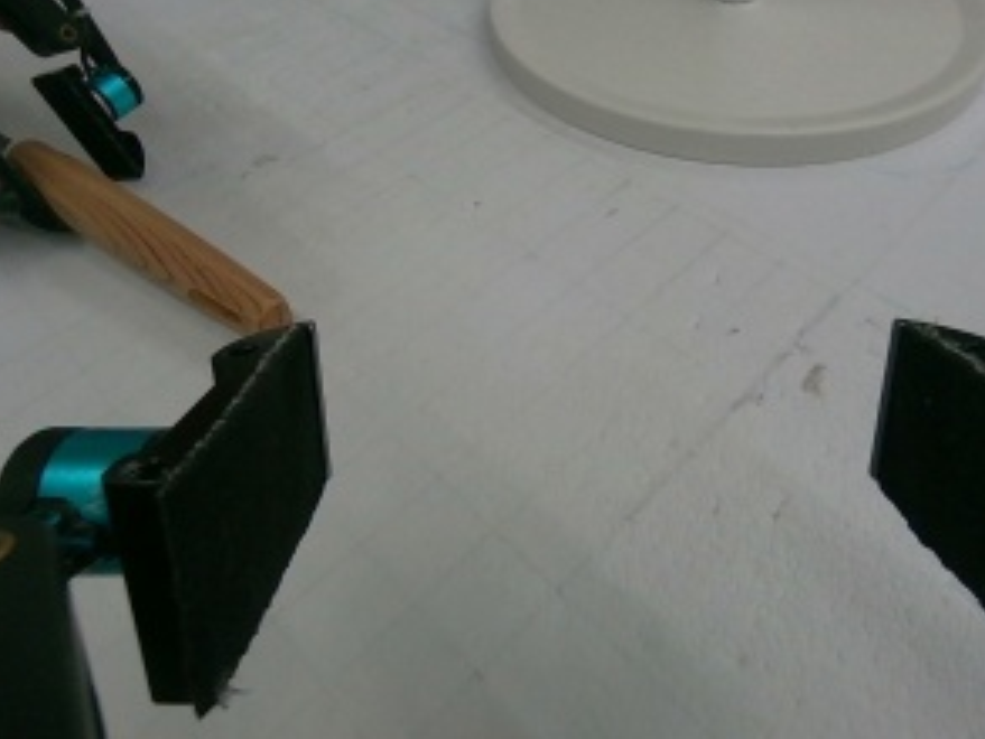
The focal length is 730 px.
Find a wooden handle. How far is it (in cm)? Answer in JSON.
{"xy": [112, 216], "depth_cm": 21.8}
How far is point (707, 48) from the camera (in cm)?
28.0
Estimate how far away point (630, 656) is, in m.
0.149
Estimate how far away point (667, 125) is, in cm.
25.0
